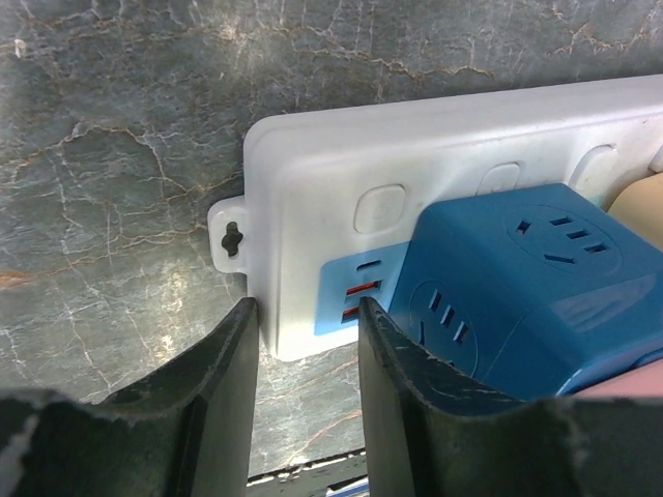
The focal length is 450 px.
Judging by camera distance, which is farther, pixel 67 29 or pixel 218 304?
pixel 218 304

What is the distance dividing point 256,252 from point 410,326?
5.4 cm

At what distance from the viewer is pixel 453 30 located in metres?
0.133

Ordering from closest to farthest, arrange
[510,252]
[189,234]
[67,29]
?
[67,29], [510,252], [189,234]

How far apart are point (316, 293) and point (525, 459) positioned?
99 mm

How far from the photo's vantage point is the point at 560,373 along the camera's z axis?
3.75 inches

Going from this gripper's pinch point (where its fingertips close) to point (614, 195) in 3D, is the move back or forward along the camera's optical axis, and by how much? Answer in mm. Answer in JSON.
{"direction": "forward", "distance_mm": 22}

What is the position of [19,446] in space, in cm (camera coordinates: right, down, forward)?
(-2.3, 1.5, 3.2)

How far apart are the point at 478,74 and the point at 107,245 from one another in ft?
0.419

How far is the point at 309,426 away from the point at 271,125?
0.195m

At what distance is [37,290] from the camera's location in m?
0.127

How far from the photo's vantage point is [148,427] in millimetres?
45

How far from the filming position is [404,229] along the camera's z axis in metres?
0.132

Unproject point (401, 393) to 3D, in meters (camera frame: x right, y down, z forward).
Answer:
(0.011, 0.024, 0.074)

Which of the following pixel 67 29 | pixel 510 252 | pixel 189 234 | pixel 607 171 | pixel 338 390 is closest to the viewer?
pixel 67 29

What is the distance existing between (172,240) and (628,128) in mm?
153

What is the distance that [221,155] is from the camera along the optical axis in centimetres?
12.6

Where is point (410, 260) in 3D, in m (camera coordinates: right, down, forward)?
(0.024, 0.004, 0.137)

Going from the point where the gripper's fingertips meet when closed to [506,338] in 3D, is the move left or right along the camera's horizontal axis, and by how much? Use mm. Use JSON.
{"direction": "right", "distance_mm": 50}

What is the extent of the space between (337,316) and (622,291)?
0.252 feet

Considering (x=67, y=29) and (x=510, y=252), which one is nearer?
(x=67, y=29)

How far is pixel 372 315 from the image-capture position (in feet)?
0.399

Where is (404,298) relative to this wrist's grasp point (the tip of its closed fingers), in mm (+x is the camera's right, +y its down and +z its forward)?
(31, -3, -7)

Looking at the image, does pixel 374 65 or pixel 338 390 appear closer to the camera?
pixel 374 65

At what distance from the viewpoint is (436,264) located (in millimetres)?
127

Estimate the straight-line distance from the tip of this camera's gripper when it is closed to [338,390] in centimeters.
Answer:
11.4

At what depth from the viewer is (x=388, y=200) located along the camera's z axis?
0.402 feet
